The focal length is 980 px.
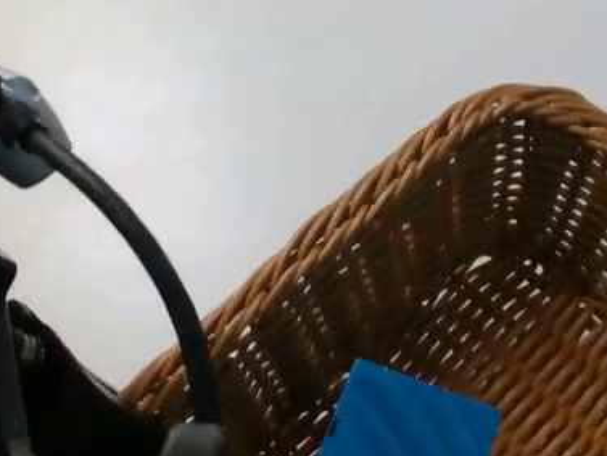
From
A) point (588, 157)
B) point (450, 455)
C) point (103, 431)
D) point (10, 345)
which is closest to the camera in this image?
point (10, 345)

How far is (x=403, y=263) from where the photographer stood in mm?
410

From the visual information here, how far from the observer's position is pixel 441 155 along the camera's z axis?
37.9 centimetres

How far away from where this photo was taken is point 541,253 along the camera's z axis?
1.487ft

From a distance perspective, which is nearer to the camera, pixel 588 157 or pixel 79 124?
pixel 588 157

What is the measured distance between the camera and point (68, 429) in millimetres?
275

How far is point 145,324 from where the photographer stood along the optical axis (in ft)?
1.654

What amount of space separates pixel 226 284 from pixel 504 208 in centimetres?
15.3

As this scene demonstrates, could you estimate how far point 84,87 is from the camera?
0.594m

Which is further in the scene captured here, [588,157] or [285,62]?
[285,62]

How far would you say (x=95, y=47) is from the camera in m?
0.610

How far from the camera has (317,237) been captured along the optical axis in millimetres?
357

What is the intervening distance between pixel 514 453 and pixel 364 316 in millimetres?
83

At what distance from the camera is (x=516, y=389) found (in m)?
0.430

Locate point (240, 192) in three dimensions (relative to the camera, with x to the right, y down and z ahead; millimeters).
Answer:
(-35, -20, 544)

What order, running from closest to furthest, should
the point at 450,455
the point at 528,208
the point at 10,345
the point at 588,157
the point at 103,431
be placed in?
the point at 10,345
the point at 103,431
the point at 450,455
the point at 588,157
the point at 528,208

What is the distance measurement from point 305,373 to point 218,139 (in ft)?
0.670

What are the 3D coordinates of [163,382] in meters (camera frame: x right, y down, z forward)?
(-0.047, 0.052, 0.324)

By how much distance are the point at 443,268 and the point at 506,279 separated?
33mm

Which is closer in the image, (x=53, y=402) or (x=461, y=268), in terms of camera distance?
(x=53, y=402)

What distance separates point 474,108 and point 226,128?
210mm

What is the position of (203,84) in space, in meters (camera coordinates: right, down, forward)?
(-0.060, -0.086, 0.588)

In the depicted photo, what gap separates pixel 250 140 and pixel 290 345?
21.0 centimetres
